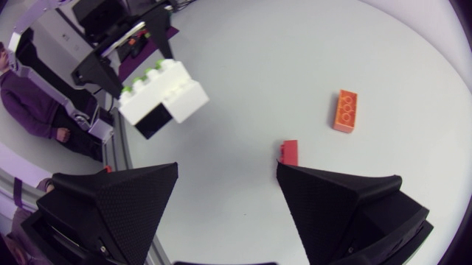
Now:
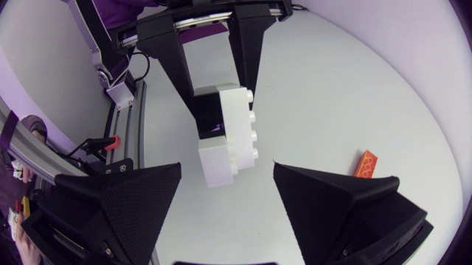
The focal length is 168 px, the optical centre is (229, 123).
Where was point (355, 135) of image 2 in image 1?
[324, 79]
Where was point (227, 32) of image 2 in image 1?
[178, 33]
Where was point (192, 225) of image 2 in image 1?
[186, 222]
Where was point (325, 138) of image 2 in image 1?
[290, 94]
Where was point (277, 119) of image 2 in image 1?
[235, 95]
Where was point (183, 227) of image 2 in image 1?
[179, 226]
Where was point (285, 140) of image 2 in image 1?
[248, 112]
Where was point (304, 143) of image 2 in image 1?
[268, 107]
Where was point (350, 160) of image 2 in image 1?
[327, 108]
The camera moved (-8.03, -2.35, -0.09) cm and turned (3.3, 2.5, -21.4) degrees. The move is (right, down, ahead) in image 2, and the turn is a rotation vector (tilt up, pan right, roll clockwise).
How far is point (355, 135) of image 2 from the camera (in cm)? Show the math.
Same point in image 1: (324, 79)
Lens distortion: too large to triangulate
Depth ≈ 27.2 cm
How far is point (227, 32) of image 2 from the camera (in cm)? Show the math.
Same point in image 1: (178, 33)
Lens distortion: too large to triangulate
Depth ≈ 60.3 cm
